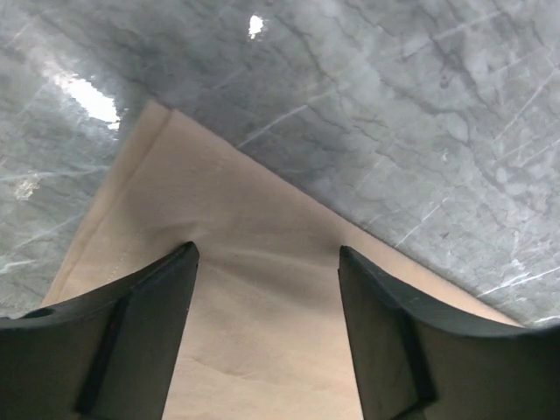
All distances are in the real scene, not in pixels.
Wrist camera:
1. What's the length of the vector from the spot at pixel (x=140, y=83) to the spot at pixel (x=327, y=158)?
Around 7.6cm.
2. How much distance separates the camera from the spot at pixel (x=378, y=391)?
I'd estimate 8.8cm.
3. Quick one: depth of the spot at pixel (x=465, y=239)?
About 18.1cm.
